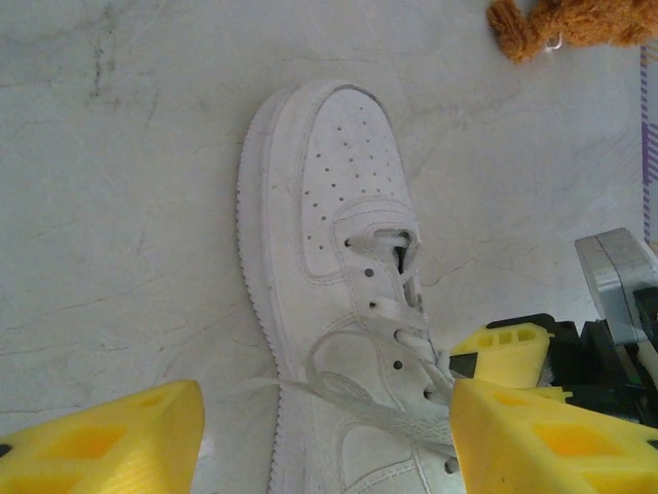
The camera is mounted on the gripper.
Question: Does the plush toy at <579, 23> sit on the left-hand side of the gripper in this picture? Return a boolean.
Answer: False

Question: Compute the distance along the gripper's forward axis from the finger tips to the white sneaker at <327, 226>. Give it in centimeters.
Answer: 8.7 cm.

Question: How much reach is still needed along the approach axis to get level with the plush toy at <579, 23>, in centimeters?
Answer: 33.7 cm.

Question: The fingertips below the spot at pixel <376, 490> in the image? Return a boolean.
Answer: False.

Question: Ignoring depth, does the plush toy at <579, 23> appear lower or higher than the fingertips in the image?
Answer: Higher.

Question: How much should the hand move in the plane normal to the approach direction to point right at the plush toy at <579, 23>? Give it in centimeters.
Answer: Right 22.7 cm / up 9.6 cm.

